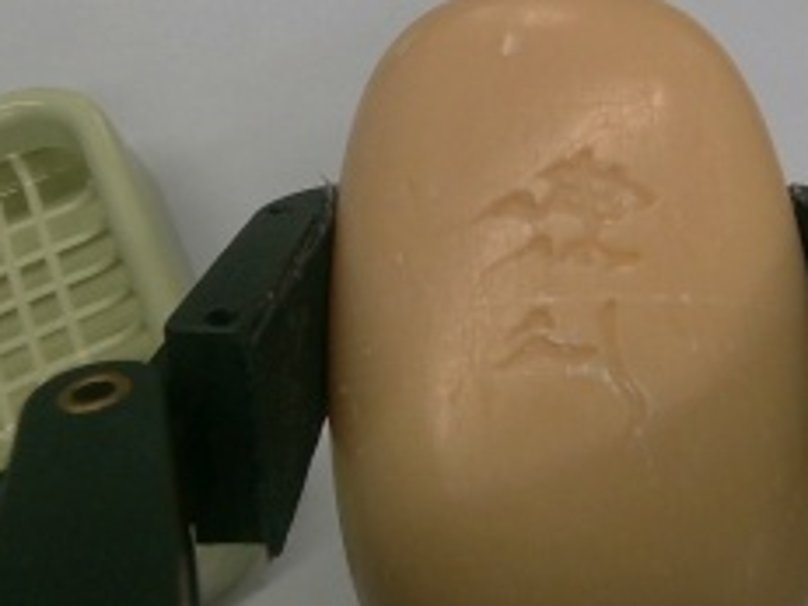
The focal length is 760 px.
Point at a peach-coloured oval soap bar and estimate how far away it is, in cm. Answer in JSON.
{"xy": [578, 380], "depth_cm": 7.4}
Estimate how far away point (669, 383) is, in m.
0.074
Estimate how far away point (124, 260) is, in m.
0.169
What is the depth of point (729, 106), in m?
0.089
